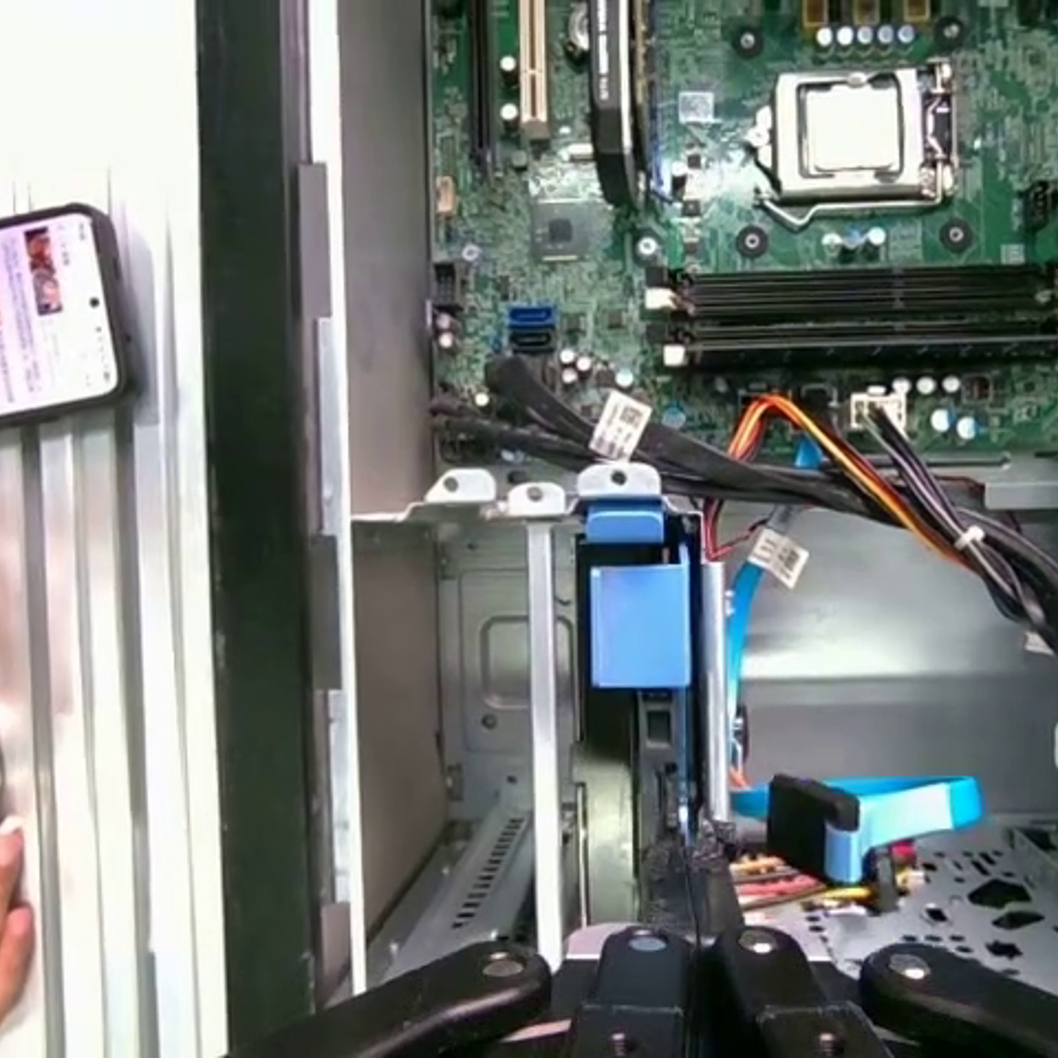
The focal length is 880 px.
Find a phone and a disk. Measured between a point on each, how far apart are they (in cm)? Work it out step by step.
Phone: at (16, 322), depth ≈ 34.0 cm
Disk: at (640, 662), depth ≈ 18.7 cm
Difference across the image ≈ 26.9 cm
Depth difference = 34.0 − 18.7 = 15.3 cm
Total distance = √(difference across the image² + depth difference²) = √(26.9² + 15.3²) = 30.9 cm
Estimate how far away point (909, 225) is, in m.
0.32
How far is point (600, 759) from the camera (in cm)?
19.3
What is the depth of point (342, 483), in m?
0.18
